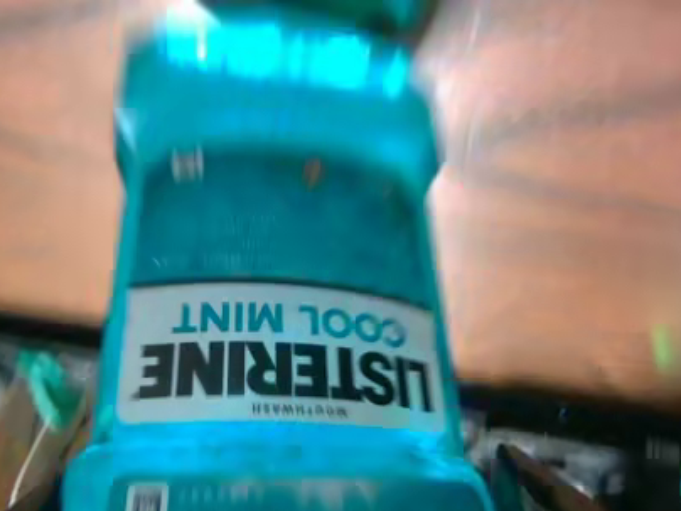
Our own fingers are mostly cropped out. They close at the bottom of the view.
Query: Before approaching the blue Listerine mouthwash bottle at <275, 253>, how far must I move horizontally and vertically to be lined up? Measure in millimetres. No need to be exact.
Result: Go 1 mm right and 46 mm up.
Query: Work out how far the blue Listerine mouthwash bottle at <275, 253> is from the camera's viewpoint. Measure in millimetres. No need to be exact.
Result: 74 mm from the camera.
